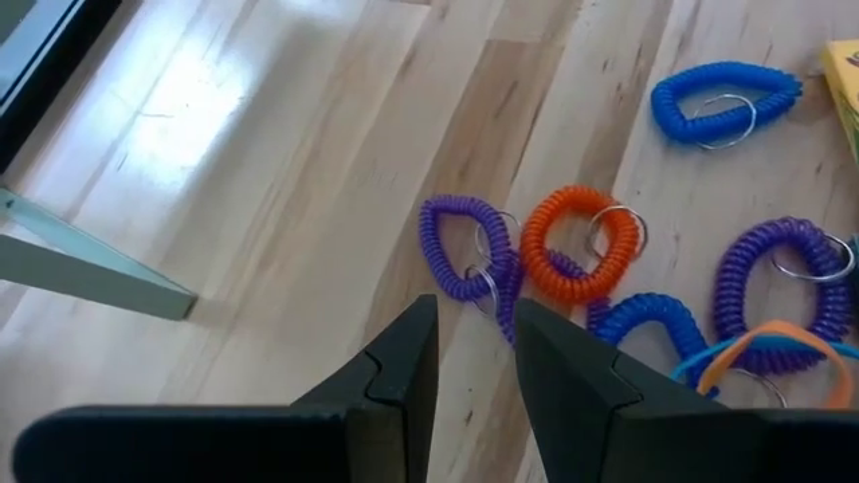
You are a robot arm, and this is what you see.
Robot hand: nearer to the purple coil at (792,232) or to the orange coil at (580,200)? the orange coil
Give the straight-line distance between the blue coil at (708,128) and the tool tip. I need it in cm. 14.9 cm
